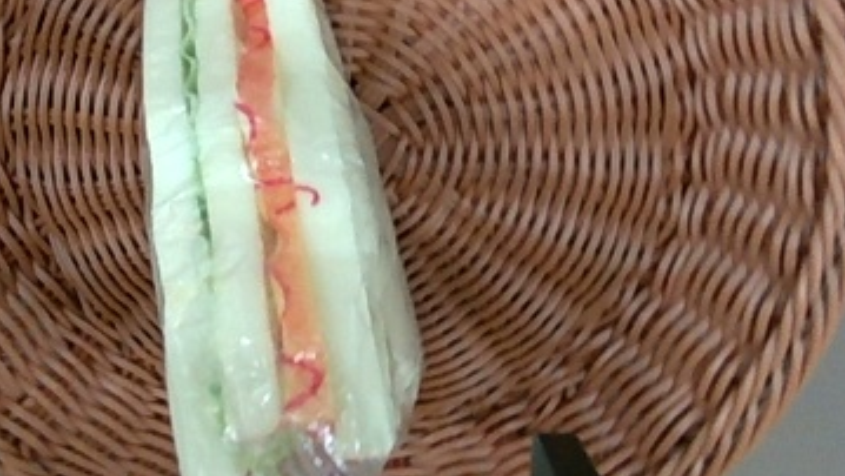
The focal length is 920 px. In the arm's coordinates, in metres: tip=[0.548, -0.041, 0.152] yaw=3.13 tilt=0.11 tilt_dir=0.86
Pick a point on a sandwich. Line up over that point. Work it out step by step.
Sandwich: at (269, 236)
Going straight down, the gripper lands at: (289, 359)
Gap right in the image ~ -0.006 m
Gap up in the image ~ 0.021 m
Image right, in the arm's axes = (cos(yaw), sin(yaw)) = (cos(3.13), sin(3.13)) = (-1.000, 0.012)
Image up, in the arm's axes = (-sin(yaw), cos(yaw)) = (-0.012, -1.000)
Move = gap right * image right + gap up * image up = -0.006 * (-1.000, 0.012) + 0.021 * (-0.012, -1.000) = (0.006, -0.021) m
New position = tip + move = (0.548, -0.041) + (0.006, -0.021) = (0.554, -0.062) m
Length of the move = sqrt(0.006**2 + (-0.021)**2) = 0.022 m
Already lined up (within 0.02 m)? 0.022 >= 0.02, so no
